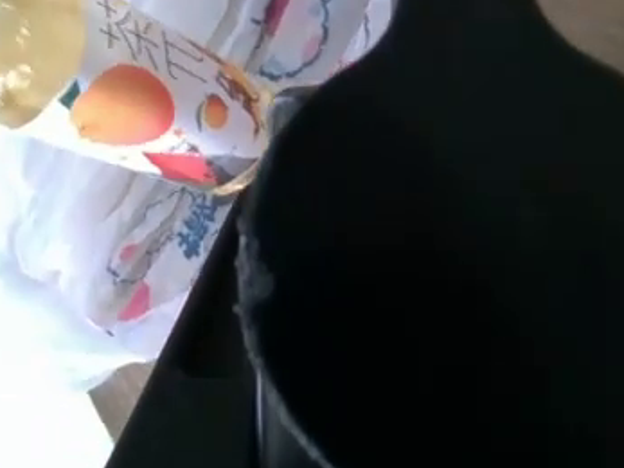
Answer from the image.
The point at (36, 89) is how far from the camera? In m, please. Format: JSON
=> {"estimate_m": 0.227}
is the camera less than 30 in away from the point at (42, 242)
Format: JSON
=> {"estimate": true}
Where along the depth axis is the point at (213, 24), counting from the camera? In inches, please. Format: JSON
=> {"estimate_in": 14.4}
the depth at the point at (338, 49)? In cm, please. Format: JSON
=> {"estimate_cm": 30.9}
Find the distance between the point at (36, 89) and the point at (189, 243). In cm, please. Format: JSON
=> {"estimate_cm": 14.5}
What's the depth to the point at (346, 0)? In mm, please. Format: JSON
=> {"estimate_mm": 310}
